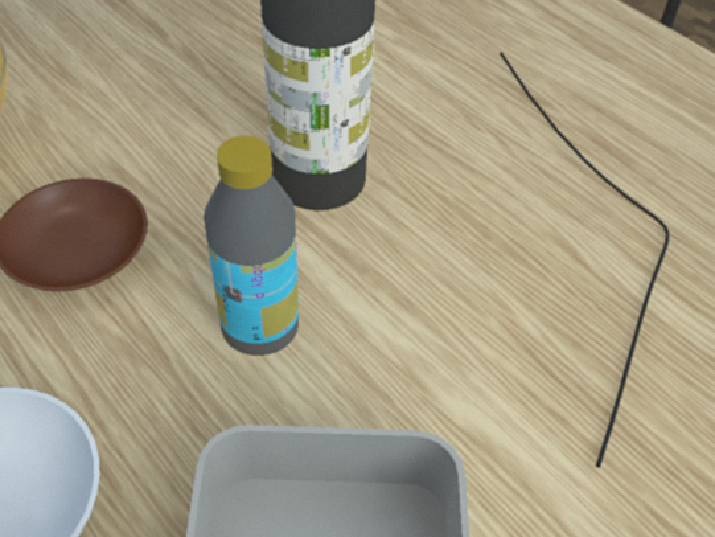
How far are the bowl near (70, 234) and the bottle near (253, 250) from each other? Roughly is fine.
Close to 21 cm.
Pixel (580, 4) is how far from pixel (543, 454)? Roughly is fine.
51 cm
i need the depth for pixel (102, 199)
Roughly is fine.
I'd estimate 65 cm.
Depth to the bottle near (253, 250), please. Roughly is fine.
The bottle near (253, 250) sits about 49 cm away.
